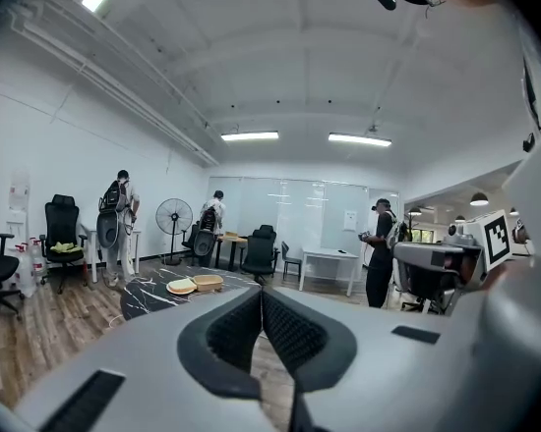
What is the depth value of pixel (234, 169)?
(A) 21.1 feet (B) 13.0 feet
(B)
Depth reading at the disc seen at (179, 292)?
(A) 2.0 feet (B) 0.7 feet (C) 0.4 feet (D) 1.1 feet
(A)
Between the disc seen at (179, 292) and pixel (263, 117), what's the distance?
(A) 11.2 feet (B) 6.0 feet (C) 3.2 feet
(A)
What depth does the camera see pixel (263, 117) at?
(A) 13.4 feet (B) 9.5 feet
(B)
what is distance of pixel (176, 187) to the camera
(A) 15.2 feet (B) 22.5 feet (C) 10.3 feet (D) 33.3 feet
(C)
